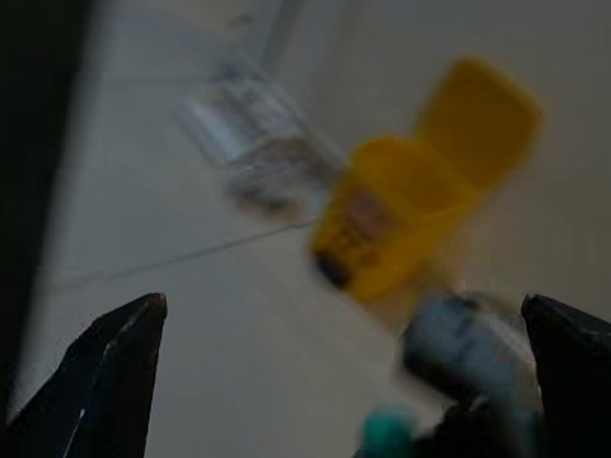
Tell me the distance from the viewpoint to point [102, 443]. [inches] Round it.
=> 3 inches
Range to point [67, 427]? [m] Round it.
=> 0.07 meters
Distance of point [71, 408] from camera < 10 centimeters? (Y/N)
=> Y
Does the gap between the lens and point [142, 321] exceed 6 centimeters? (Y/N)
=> Y
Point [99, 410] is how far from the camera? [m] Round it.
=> 0.08 meters
